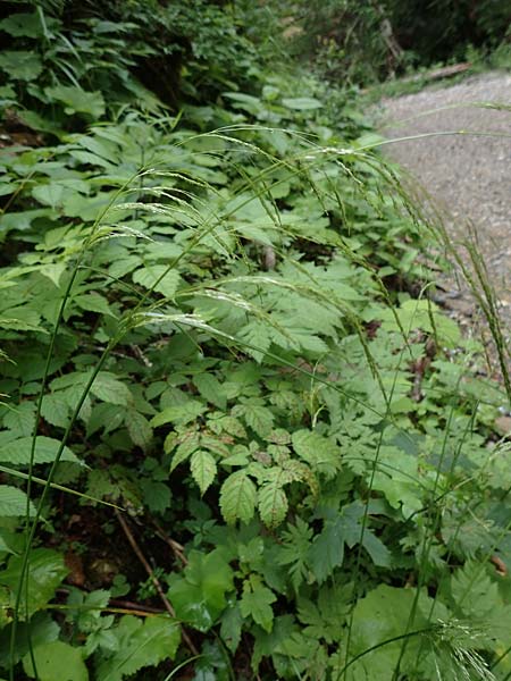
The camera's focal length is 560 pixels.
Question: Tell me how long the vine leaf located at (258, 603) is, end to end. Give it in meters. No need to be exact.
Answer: 0.08 meters.

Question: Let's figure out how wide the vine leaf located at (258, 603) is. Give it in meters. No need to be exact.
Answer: 0.05 meters.

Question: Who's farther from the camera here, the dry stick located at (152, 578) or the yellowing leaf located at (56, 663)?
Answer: The dry stick.

